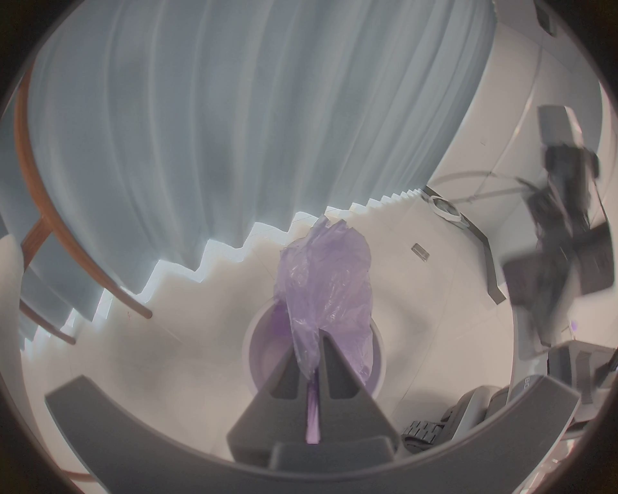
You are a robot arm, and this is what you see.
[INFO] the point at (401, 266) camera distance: 0.745m
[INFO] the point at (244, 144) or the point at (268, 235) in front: The point at (244, 144)
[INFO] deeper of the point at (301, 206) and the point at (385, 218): The point at (385, 218)
